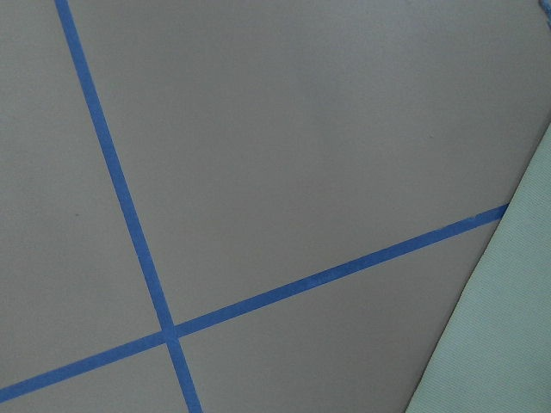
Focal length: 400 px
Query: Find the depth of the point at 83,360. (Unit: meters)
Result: 0.313 m
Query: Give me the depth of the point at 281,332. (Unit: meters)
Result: 0.325 m
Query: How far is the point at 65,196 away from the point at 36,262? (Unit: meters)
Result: 0.057 m
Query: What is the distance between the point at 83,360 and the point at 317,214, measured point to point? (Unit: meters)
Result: 0.219 m
